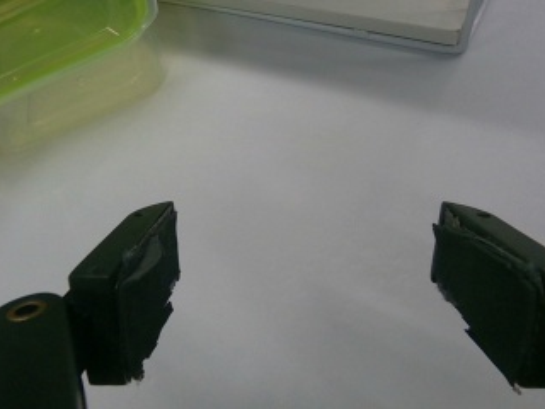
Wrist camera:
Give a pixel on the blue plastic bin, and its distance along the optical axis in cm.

Not in the image

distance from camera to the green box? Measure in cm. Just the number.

23.7

